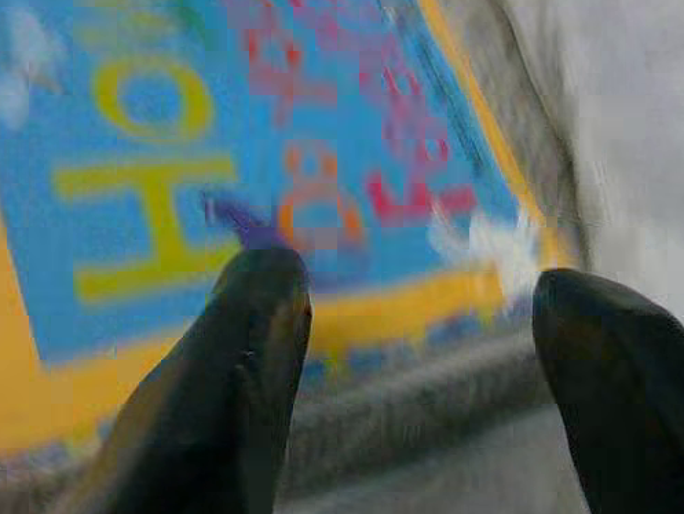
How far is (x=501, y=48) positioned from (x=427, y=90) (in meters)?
0.06

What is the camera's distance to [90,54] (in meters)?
0.17

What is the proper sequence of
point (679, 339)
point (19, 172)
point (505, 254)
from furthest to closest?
point (505, 254) > point (19, 172) > point (679, 339)

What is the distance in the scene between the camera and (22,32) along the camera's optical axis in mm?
164

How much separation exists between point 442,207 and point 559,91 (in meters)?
0.09

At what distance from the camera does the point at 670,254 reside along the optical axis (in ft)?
0.61

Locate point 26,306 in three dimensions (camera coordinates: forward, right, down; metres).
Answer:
(0.137, -0.074, 0.012)

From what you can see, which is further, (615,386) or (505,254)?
(505,254)

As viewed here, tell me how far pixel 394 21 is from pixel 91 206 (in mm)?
148

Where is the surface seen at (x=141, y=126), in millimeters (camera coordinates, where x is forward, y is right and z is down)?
(166, -58, -38)

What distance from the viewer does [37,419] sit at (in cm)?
13.1

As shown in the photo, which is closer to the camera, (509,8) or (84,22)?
(84,22)

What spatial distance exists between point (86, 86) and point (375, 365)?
11.6cm

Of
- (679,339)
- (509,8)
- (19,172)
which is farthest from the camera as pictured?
(509,8)

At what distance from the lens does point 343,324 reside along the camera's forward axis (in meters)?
0.17

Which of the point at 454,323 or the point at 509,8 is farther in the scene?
the point at 509,8

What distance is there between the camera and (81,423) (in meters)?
0.13

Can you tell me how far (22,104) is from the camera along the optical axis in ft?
0.51

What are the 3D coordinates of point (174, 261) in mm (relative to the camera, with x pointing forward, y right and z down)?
(154, -45, 1)

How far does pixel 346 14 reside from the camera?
0.728 feet

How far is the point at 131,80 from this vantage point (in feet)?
0.56

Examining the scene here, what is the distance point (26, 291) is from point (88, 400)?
0.03m

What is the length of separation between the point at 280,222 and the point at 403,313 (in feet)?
0.16
